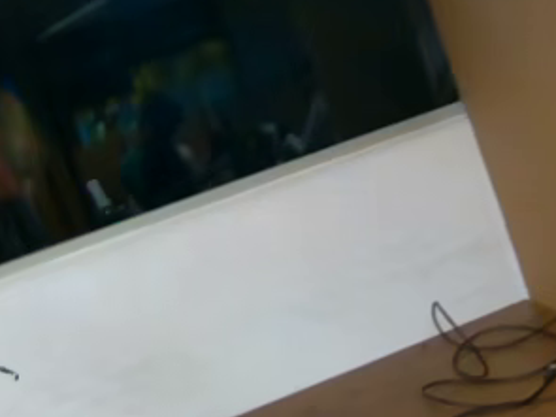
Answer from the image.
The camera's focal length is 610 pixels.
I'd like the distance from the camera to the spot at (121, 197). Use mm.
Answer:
approximately 1055mm
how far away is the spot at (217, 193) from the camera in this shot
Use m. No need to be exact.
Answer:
approximately 1.03m
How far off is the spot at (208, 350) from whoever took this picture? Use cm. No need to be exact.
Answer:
approximately 105cm
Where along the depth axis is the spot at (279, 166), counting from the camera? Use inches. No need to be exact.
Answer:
approximately 41in
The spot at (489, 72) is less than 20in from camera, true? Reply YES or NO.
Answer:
NO
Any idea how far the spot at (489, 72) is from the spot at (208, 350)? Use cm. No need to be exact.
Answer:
approximately 65cm
